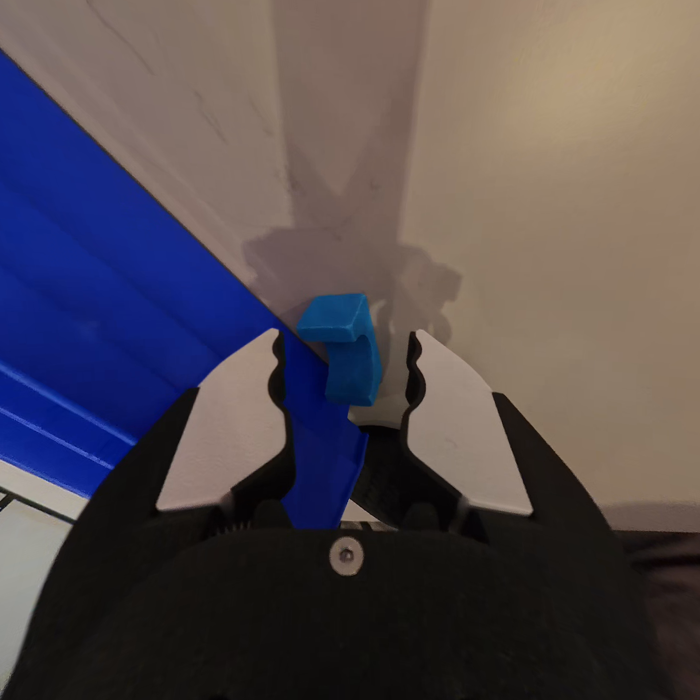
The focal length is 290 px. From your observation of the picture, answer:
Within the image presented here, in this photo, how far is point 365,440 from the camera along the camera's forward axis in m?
0.193

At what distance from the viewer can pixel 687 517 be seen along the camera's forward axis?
0.210 metres

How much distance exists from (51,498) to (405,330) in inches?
103.84

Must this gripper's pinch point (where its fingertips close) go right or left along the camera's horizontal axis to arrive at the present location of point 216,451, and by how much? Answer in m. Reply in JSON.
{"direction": "left", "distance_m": 0.031}

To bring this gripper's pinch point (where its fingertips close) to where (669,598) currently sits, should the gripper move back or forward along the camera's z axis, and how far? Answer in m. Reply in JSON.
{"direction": "forward", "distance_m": 0.125}

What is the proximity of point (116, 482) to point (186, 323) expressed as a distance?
0.084 m

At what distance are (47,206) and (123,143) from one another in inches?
1.98

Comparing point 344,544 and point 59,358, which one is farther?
point 59,358

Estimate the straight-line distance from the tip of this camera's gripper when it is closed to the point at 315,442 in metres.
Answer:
0.065

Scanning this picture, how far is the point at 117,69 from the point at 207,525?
17.0 centimetres

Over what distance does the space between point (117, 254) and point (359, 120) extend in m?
0.111

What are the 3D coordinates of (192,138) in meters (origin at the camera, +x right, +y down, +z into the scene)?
(-0.068, -0.091, 0.126)

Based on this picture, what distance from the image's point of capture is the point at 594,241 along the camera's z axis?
11.3 cm

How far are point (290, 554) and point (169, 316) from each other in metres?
0.116

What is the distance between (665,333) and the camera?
128 millimetres

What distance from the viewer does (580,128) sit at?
9.3 centimetres

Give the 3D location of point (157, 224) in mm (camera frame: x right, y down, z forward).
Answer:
(-95, -62, 145)

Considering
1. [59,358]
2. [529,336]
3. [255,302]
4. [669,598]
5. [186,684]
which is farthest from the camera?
[669,598]

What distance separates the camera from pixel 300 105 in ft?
0.357

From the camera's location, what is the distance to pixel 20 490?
172.0cm

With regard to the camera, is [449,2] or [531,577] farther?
[449,2]

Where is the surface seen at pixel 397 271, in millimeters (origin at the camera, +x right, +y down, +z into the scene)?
(23, -38, 143)

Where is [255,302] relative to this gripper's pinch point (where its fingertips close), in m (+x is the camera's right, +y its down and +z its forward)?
(-0.055, -0.020, 0.030)

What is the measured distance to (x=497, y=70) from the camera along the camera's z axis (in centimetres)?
9.0

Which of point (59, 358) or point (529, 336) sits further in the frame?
point (529, 336)

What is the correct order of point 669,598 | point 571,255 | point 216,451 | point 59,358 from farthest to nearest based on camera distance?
1. point 669,598
2. point 571,255
3. point 59,358
4. point 216,451

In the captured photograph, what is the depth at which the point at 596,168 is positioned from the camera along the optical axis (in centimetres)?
9.8
